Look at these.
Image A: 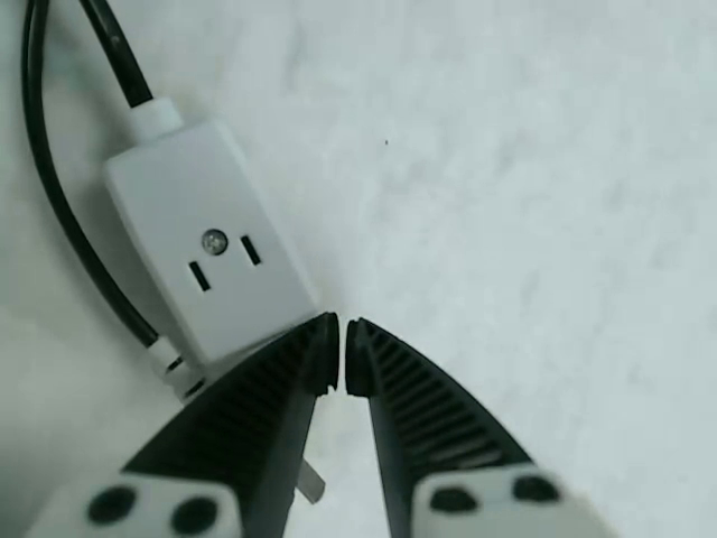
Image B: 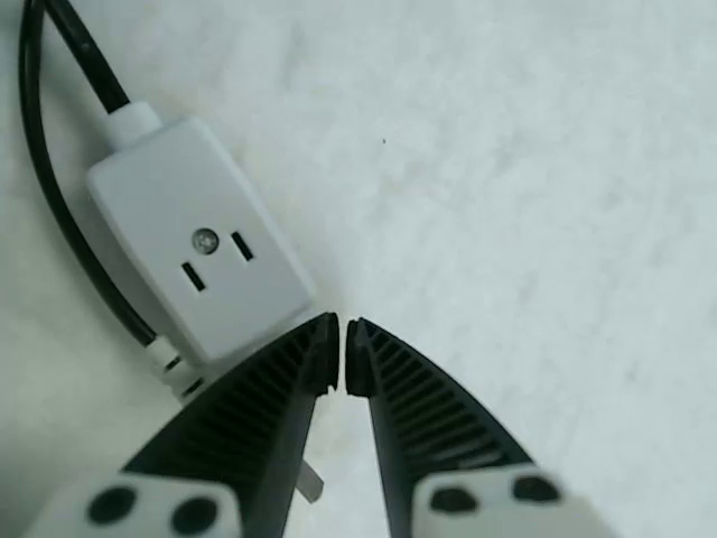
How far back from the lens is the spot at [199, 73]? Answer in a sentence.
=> The distance from the camera to the spot at [199, 73] is 12.6 centimeters.
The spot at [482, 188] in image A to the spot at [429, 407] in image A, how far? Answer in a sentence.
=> From the spot at [482, 188] in image A to the spot at [429, 407] in image A it is 6.7 centimeters.
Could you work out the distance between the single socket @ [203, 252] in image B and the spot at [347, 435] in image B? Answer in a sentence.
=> The direct distance between the single socket @ [203, 252] in image B and the spot at [347, 435] in image B works out to 6.3 centimeters.
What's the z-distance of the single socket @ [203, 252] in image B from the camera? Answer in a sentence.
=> The z-distance from the camera to the single socket @ [203, 252] in image B is 11.0 centimeters.
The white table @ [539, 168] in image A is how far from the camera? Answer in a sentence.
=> The white table @ [539, 168] in image A lies at roughly 14.2 centimeters from the camera.
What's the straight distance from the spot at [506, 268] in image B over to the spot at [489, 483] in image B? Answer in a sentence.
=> The segment joining the spot at [506, 268] in image B and the spot at [489, 483] in image B has a length of 7.7 centimeters.
